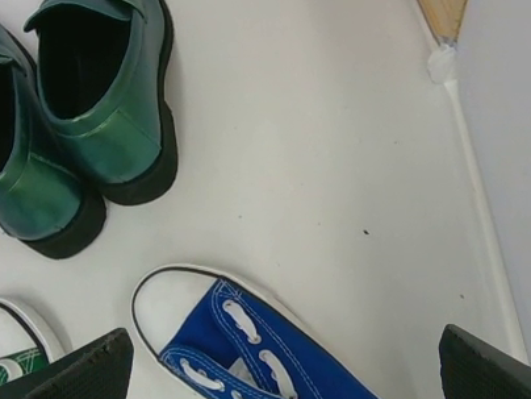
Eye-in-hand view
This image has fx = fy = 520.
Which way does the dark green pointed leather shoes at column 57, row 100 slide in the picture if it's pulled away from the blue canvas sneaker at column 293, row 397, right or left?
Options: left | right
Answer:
left
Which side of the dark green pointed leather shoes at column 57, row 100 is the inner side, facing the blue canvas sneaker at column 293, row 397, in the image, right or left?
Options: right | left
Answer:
right
